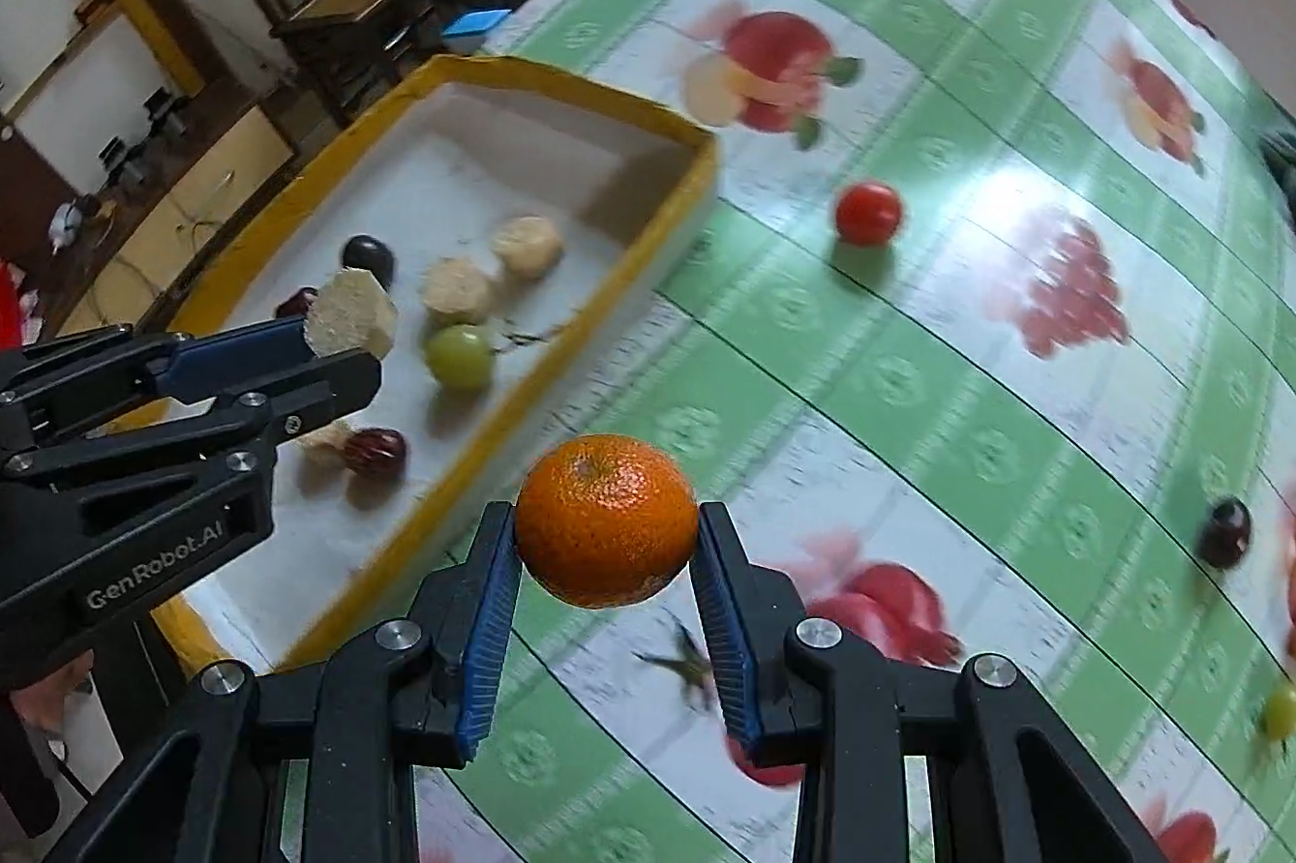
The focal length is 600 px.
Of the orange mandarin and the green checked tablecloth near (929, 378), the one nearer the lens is the orange mandarin.
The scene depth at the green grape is 9.0 inches.
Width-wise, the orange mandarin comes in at 1.4 inches.
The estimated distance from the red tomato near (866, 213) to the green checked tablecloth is 2.8 inches.
